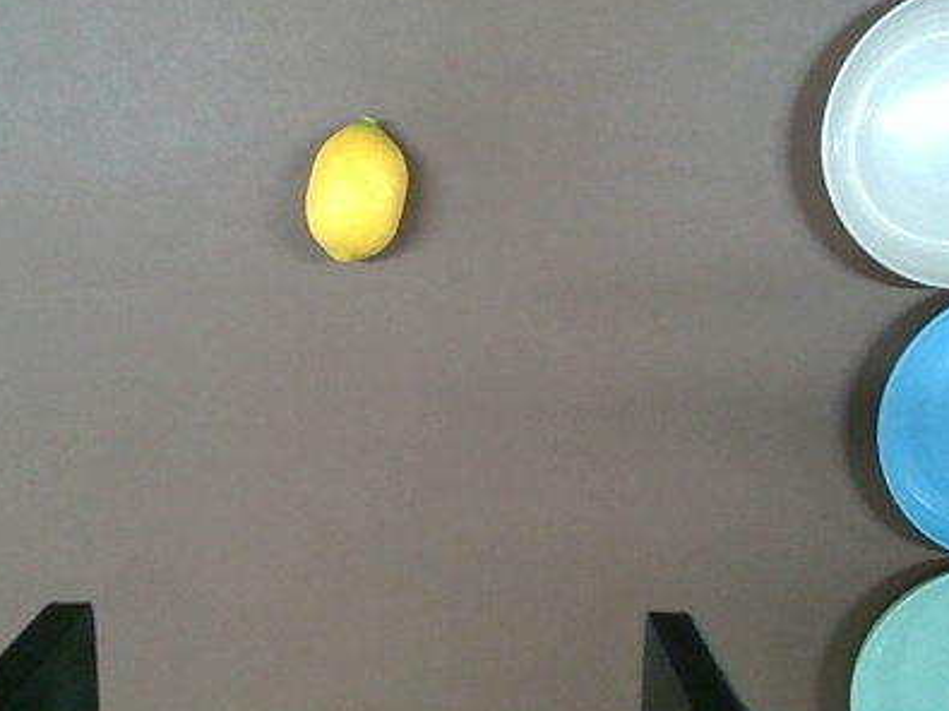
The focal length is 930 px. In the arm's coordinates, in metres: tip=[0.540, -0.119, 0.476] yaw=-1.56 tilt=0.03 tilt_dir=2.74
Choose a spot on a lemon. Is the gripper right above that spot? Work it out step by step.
Lemon: at (356, 198)
Where the gripper would land: (425, 313)
Offset right in the picture ≈ -0.040 m
Offset up in the picture ≈ 0.079 m
Picture right, in the arm's axes = (cos(yaw), sin(yaw)) = (cos(-1.56), sin(-1.56)) = (0.011, -1.000)
Picture up, in the arm's axes = (-sin(yaw), cos(yaw)) = (1.000, 0.011)
Move = offset right × picture right + offset up × picture up = -0.040 × (0.011, -1.000) + 0.079 × (1.000, 0.011) = (0.079, 0.041) m
Target = tip + move = (0.540, -0.119) + (0.079, 0.041) = (0.619, -0.078) m
Length of the move = √(0.079² + 0.041²) = 0.089 m
Lined up (within 0.02 m)? 0.089 ≥ 0.02, so no
